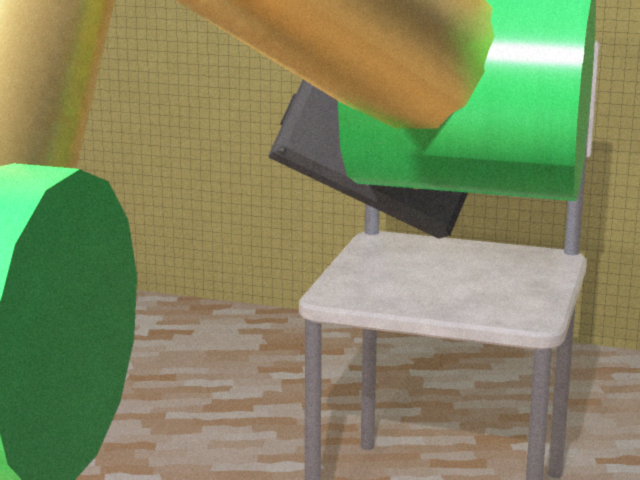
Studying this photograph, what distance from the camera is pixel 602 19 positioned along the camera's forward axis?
2.86 m

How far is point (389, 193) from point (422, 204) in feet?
0.06

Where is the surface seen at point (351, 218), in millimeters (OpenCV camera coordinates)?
(79, -54, 3189)

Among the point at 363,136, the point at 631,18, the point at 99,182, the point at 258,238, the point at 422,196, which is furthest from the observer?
the point at 258,238

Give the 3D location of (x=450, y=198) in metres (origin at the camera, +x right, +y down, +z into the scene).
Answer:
(0.066, -0.021, 0.651)

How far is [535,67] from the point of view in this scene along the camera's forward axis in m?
0.47

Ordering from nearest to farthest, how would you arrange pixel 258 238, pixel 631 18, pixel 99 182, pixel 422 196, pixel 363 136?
pixel 99 182 < pixel 363 136 < pixel 422 196 < pixel 631 18 < pixel 258 238

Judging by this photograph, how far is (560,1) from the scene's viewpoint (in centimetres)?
48.3

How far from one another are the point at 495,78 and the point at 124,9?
9.263 feet

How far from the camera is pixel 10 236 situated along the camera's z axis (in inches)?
11.66

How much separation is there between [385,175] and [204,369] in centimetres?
248.8

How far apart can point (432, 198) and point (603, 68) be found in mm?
2349

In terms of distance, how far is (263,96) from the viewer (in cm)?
315.7

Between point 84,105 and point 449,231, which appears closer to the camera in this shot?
point 84,105

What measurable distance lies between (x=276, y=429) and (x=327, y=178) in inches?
81.89

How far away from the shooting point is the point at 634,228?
298.8cm

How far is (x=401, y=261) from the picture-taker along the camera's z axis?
7.564ft

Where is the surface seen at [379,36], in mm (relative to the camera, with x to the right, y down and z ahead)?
(21, -71, 444)

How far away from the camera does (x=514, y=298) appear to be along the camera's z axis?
2136mm

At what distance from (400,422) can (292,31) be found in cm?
233.0

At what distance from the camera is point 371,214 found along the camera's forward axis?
7.981 ft

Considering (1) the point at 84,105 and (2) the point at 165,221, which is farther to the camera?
(2) the point at 165,221
